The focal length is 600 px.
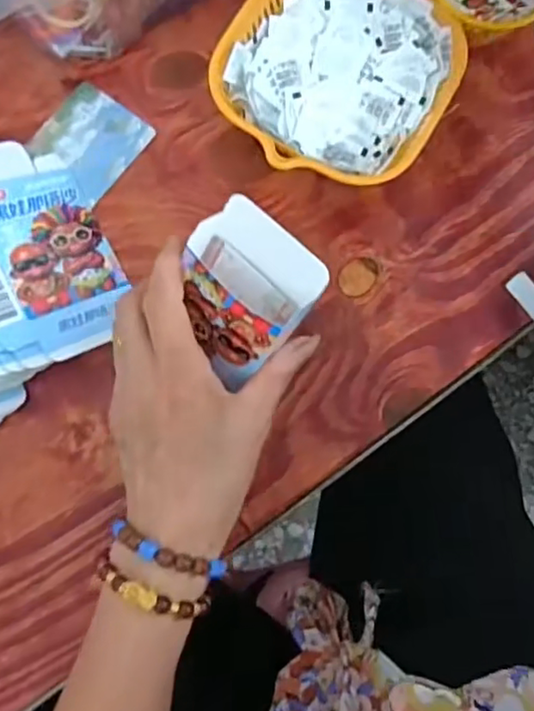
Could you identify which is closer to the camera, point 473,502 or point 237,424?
point 237,424

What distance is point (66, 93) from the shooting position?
41.9 centimetres

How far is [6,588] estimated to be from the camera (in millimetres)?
391

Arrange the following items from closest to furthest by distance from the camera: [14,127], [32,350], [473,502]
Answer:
[32,350], [14,127], [473,502]

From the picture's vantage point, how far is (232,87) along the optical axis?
0.366 metres

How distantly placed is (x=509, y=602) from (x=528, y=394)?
58.2cm

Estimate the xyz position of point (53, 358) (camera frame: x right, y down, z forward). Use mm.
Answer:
(-124, -1, 375)

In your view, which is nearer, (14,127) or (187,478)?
(187,478)

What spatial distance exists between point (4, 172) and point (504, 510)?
453 mm

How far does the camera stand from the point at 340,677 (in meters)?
0.384

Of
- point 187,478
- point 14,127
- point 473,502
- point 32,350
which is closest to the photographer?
point 187,478

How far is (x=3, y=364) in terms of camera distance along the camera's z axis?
0.368 meters

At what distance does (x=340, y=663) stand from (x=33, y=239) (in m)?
0.323

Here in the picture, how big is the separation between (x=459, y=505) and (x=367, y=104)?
0.333m

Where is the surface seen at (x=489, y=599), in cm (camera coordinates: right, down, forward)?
(18.0, 19.1, 49.3)

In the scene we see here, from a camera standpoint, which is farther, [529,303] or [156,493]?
[529,303]

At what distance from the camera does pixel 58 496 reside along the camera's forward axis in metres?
0.395

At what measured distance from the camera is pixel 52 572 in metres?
0.391

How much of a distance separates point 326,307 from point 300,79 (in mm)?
150

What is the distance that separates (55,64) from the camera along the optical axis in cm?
41.1

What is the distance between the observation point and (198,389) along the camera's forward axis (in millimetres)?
302

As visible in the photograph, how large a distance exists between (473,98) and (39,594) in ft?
1.406

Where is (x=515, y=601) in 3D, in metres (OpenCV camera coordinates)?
(0.199, 0.192, 0.489)
